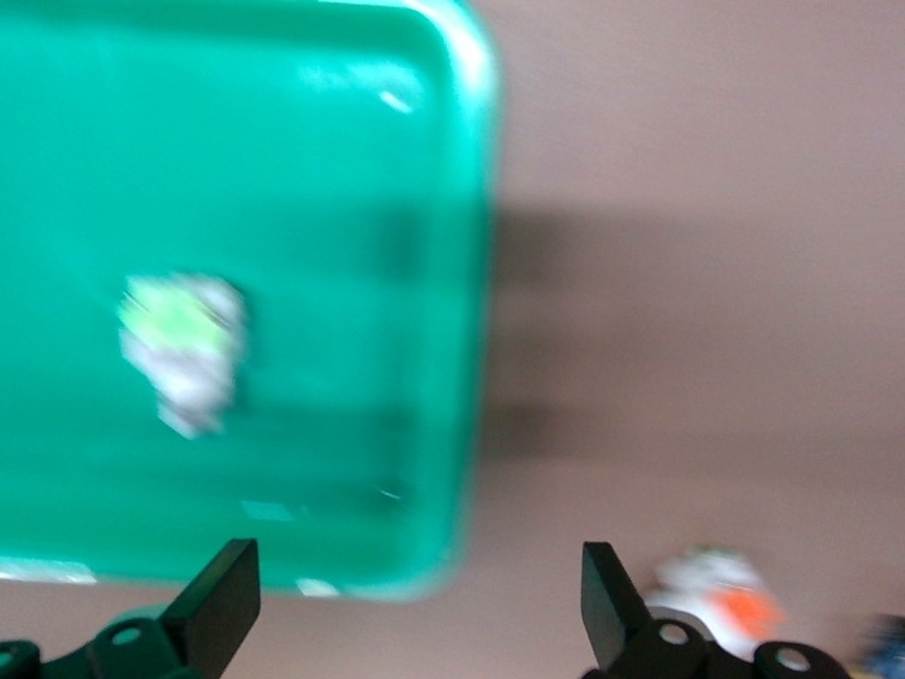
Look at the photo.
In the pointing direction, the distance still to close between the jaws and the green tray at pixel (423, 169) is 6.8 centimeters.
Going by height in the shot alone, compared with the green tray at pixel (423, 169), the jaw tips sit lower.
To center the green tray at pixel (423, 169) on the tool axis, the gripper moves 0.3 centimeters left and 12.8 centimeters up.
